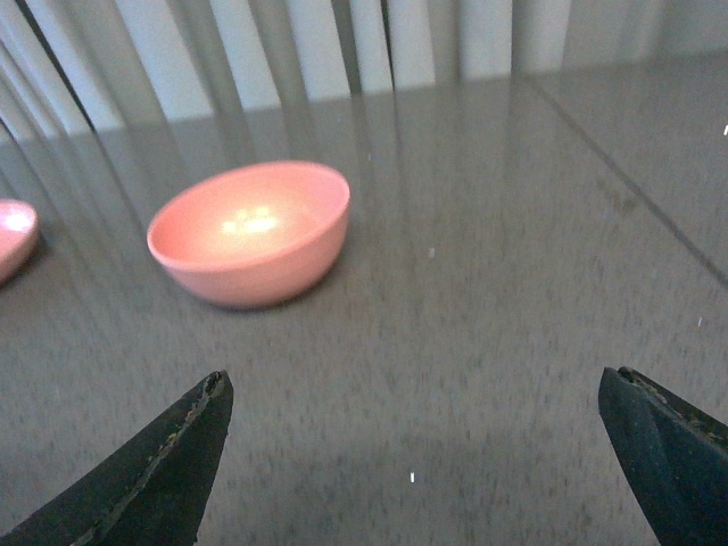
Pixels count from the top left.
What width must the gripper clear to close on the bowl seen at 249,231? About 11.7 centimetres.
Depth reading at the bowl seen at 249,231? About 36.7 centimetres.
